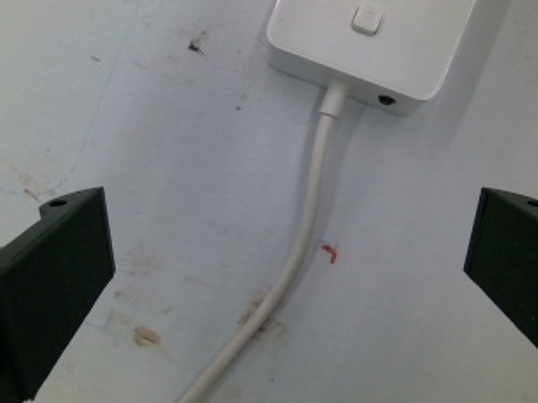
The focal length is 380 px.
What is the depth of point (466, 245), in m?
0.20
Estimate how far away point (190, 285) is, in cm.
20.9
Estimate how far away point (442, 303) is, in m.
0.20
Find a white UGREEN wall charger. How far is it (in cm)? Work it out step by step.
Location: (369, 37)
Endpoints: (271, 51), (454, 51)
Span in the image = 454 - 271 = 183 px
Actual span ~ 8.5 cm
Distance from the camera = focal length * actual span / span in the image = 380 * 8.5 / 183 = 17.7 cm
